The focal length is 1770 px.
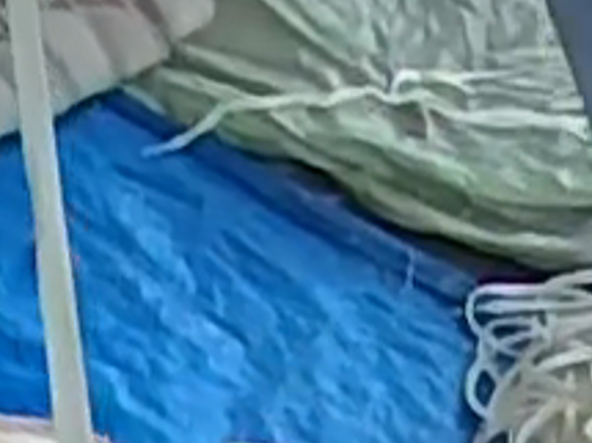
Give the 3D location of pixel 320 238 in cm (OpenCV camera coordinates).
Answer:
(1.7, 1.2, 122.4)

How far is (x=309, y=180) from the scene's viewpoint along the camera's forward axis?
1258mm

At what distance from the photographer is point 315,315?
116.4 centimetres

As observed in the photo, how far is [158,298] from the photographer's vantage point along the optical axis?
3.752 ft

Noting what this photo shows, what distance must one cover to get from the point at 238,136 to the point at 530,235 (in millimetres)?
219

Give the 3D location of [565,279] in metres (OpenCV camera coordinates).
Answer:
(0.183, 0.039, 1.200)

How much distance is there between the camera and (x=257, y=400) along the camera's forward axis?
109.2 cm

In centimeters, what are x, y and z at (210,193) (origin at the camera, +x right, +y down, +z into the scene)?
(-6.0, -1.9, 122.9)

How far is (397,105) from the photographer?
4.366 ft

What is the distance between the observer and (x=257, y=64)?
1346 mm

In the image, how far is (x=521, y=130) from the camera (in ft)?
4.447

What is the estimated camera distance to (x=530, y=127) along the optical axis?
1.365m

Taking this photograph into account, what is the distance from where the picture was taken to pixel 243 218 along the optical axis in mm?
1219

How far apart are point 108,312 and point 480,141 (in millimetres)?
354
